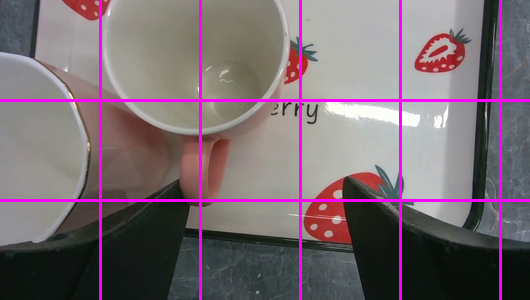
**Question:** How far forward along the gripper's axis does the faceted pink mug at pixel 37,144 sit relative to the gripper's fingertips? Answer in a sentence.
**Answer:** To be level with the faceted pink mug at pixel 37,144, the gripper must still advance 1.8 centimeters.

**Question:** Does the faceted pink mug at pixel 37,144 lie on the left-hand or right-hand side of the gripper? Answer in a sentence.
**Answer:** The lateral correction needed for the faceted pink mug at pixel 37,144 is to the left.

